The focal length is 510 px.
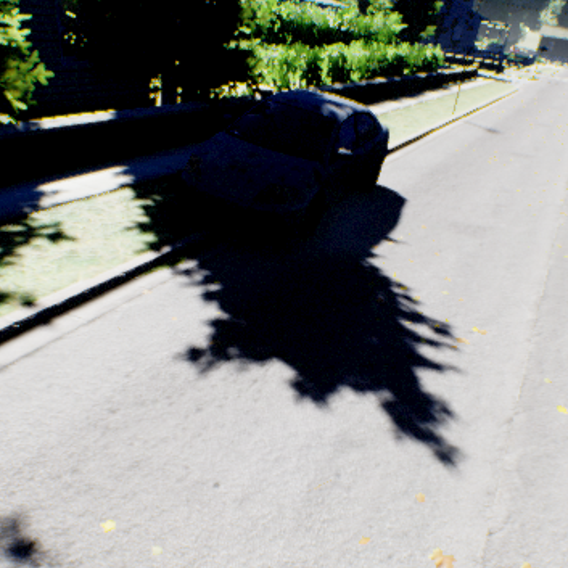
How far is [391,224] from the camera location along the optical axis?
8729mm

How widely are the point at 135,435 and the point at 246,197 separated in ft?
12.8

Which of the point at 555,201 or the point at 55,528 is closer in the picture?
the point at 55,528

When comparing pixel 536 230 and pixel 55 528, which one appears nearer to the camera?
pixel 55 528

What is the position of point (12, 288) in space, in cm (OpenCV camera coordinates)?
(-276, 7, 546)

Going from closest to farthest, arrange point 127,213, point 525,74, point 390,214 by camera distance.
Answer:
point 127,213
point 390,214
point 525,74

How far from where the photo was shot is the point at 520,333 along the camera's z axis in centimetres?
582

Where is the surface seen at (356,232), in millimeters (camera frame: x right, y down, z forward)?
(1172, -791, 8225)

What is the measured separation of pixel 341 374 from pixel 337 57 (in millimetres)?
16447

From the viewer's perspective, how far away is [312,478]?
12.0 ft

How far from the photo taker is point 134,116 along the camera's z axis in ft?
33.6

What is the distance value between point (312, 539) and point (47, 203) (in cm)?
633

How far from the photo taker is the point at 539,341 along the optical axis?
5700mm

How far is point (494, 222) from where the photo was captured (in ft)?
30.8

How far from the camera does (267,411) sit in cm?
427

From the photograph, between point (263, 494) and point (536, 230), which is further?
point (536, 230)

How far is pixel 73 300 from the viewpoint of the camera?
17.9 feet

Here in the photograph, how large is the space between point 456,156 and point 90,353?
1210 cm

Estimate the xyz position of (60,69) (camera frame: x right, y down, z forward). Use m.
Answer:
(-5.39, -5.13, 13.37)

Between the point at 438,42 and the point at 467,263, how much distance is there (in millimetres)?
72850

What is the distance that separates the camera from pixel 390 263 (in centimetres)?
727

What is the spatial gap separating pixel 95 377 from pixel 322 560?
2.51 metres

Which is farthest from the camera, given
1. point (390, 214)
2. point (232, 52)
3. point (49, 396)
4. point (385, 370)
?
point (232, 52)
